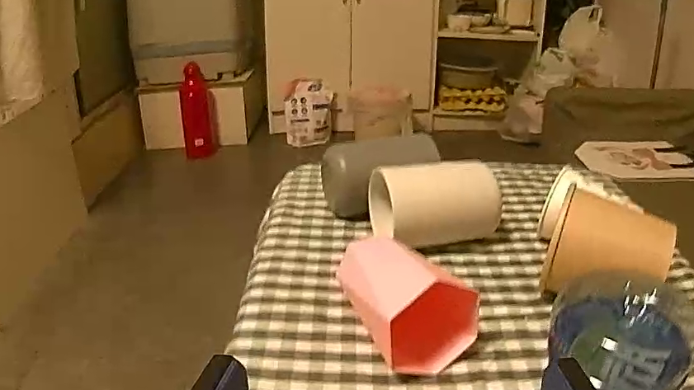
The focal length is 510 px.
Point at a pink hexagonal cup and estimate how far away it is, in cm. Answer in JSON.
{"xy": [418, 314], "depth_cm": 28.2}
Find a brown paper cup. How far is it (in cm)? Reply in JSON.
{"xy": [597, 236], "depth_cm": 32.7}
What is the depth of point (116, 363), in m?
0.93
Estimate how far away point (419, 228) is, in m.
0.40
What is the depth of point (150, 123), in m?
1.90
